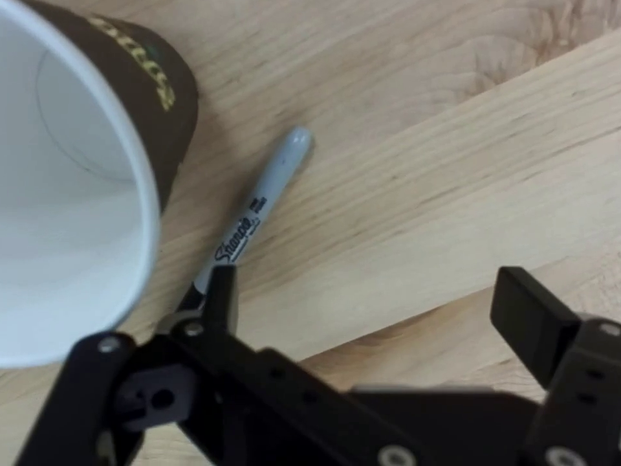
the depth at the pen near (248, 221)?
Approximately 7.9 in

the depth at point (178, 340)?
Approximately 4.3 in

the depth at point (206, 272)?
Approximately 8.3 in

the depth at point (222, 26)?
Approximately 7.2 in

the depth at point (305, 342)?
Approximately 9.3 in

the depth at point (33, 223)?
Approximately 6.0 in

